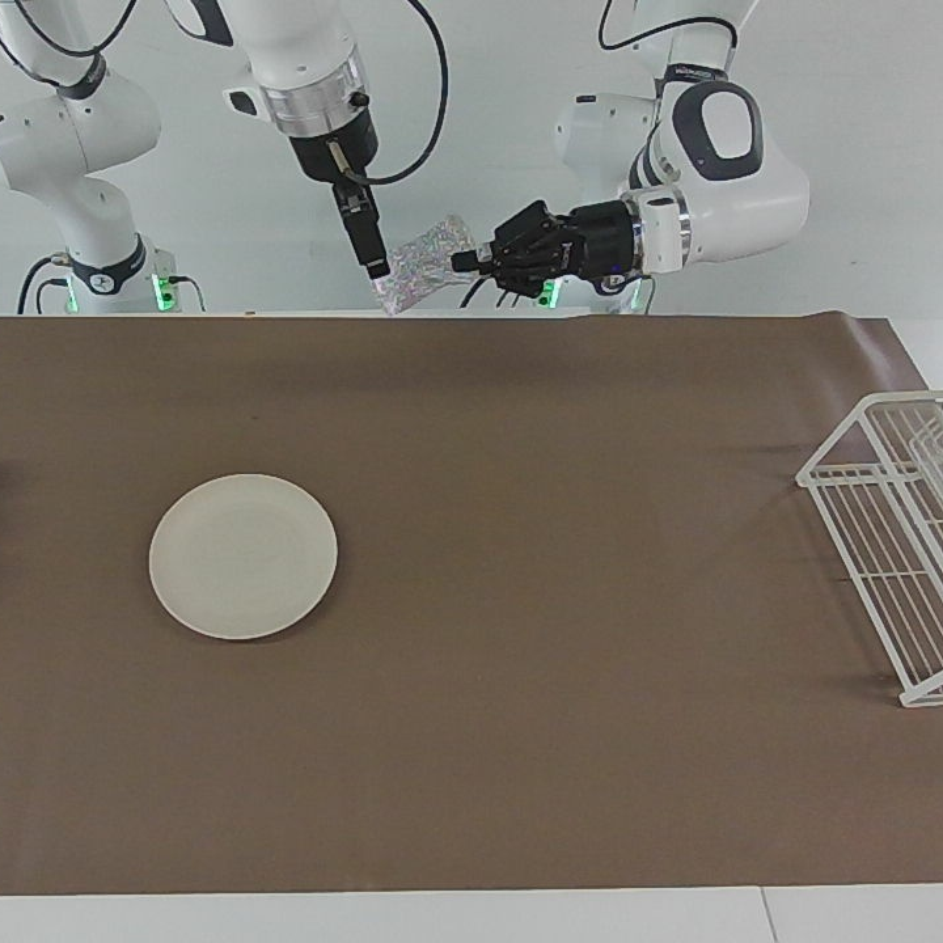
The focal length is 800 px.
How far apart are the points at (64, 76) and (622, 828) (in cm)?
111.1
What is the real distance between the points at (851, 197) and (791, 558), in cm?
127.5
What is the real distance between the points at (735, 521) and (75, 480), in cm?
86.3
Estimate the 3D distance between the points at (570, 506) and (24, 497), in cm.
71.2
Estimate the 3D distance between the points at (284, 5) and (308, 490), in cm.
58.3
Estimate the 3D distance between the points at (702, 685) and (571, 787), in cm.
19.9
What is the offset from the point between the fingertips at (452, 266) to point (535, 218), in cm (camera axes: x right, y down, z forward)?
7.3, -3.2, -5.8
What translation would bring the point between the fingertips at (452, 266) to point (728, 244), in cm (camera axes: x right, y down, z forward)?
27.2, -1.3, -3.5
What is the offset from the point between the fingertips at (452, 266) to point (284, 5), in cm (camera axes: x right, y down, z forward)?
-15.0, -11.9, -26.3
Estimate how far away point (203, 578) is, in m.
0.97
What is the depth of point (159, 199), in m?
1.78
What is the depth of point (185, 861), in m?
0.80
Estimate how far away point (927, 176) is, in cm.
181.8
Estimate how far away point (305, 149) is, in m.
0.69
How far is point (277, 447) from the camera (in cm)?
110.2
